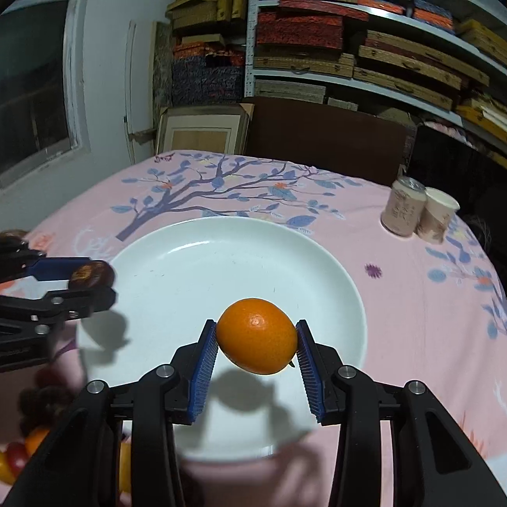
[request] If this photo were printed as a transparency, would the paper cup at column 441, row 206 appear on the right or left when viewed face-up?
[reply] Right
[request] Suppose I rotate this shot 90° counterclockwise to make it portrait. Will the paper cup at column 441, row 206 sit higher or lower in the frame than the small orange at column 256, row 335?
[reply] Higher
[request] If this scene were split into depth-ordered layers for compositing, would the layer for the paper cup at column 441, row 206 sit above the layer for the small orange at column 256, row 335?
[reply] No
[request] If this photo were converted to a disparity image with closer points shown lighter, which would be darker, the paper cup at column 441, row 206 or the small orange at column 256, row 335?
[reply] The paper cup
